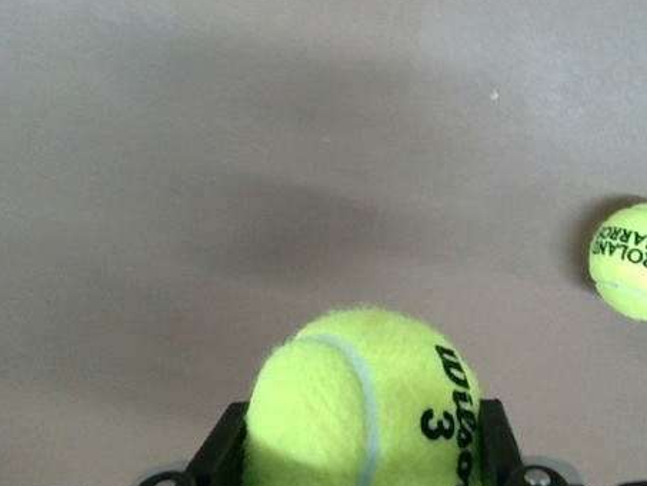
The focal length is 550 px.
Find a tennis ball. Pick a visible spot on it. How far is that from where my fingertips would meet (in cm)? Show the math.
Where the fingertips would meet: at (365, 423), depth ≈ 16.4 cm
Tennis ball: at (362, 469), depth ≈ 12.0 cm
Forward = object depth - fingertip depth = 12.0 - 16.4 = -4.4 cm
Right of the fingertips ≈ 0.2 cm
Down from the fingertips ≈ -0.6 cm
Straight-line distance = √(forward² + right² + down²) = √((-4.4)² + 0.2² + (-0.6)²) = 4.4 cm
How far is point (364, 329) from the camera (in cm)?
14.0
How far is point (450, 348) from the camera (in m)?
0.15
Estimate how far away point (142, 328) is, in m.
0.40
